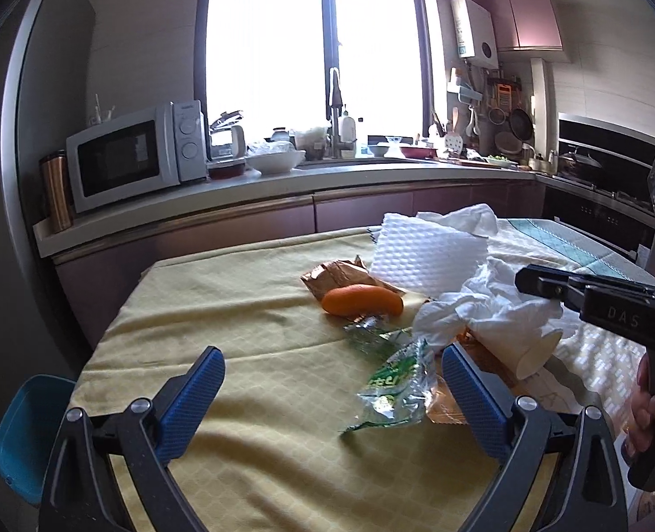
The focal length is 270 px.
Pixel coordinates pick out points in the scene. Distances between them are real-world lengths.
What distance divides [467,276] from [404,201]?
0.610 m

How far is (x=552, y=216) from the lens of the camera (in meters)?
1.154

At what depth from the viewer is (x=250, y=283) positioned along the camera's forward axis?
338 millimetres

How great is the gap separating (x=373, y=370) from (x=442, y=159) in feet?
3.812

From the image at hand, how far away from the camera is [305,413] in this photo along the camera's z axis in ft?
0.552

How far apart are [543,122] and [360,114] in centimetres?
140.5

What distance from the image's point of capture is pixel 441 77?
135.8cm

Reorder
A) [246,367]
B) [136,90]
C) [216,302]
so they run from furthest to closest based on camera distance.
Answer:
[136,90] → [216,302] → [246,367]

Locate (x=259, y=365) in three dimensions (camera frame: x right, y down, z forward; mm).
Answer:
(-56, 82, 211)

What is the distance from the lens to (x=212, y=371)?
0.097 m

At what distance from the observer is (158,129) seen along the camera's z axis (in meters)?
0.569

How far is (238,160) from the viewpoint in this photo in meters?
0.780

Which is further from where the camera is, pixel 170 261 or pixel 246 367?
pixel 170 261

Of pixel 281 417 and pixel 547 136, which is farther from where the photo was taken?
pixel 547 136

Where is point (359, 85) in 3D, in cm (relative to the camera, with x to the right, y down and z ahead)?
(17.8, -103.1, 130.2)

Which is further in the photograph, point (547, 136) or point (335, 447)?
point (547, 136)

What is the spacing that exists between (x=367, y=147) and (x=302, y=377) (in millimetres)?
1323

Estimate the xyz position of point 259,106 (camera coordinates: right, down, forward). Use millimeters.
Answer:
(-327, -764, 1124)

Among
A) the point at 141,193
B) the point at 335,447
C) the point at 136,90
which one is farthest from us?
the point at 136,90

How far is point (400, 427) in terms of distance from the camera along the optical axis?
0.501ft

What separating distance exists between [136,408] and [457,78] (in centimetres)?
195.2

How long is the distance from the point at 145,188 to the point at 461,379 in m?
0.830

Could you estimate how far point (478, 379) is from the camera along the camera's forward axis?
3.12 inches
